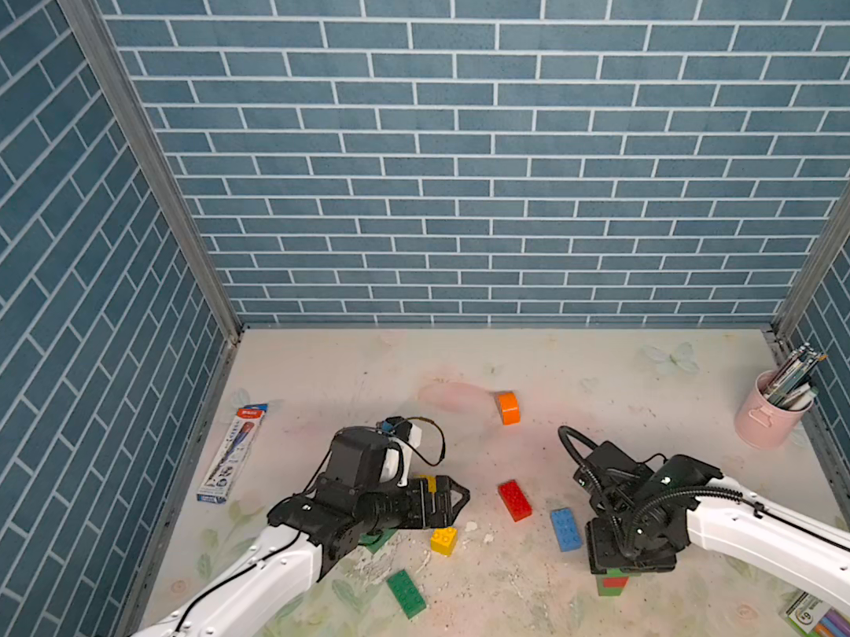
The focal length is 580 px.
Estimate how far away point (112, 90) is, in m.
0.857
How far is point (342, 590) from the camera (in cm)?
88.1
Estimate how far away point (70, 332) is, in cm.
78.6
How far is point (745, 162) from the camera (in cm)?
98.8
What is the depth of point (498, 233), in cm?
109.7
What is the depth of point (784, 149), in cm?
97.2
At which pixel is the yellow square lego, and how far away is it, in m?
(443, 542), 0.894 m
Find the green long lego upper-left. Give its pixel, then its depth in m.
(376, 543), 0.920 m
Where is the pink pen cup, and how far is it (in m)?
(759, 421), 0.998 m
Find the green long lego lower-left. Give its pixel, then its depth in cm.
(402, 585), 87.3 cm
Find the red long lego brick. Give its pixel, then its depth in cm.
(514, 498), 96.2 cm
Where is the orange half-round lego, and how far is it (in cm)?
(508, 410), 107.3 cm
